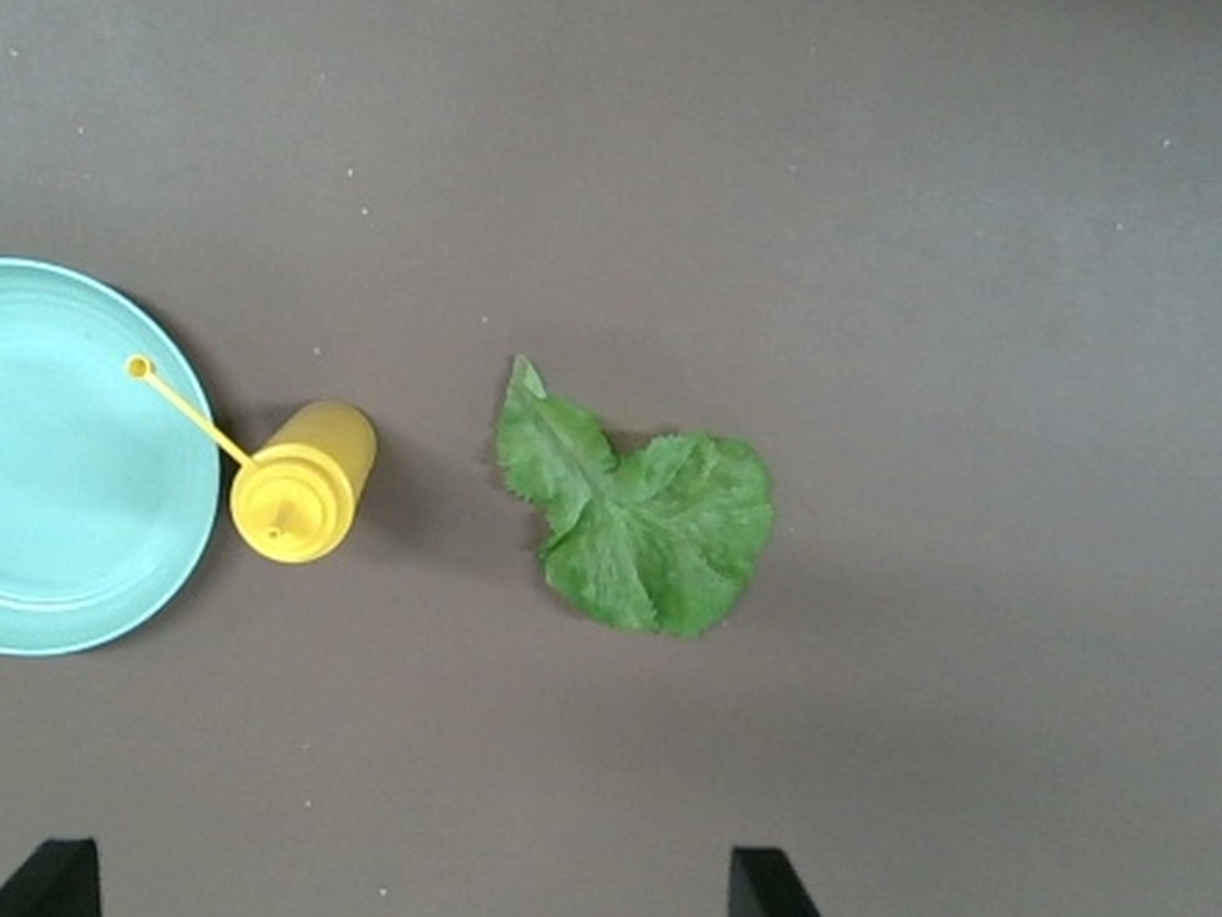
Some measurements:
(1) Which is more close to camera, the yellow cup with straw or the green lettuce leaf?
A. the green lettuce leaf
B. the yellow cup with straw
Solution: B
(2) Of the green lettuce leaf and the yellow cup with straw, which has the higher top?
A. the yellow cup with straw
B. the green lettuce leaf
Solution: A
